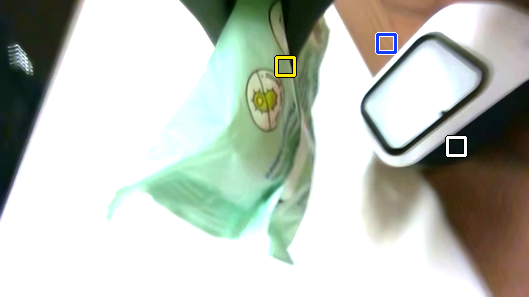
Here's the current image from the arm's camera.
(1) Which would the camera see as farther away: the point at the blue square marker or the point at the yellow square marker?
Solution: point at the blue square marker
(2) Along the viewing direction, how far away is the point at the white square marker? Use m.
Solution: 0.199
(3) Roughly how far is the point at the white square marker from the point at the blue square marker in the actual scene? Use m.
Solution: 0.182
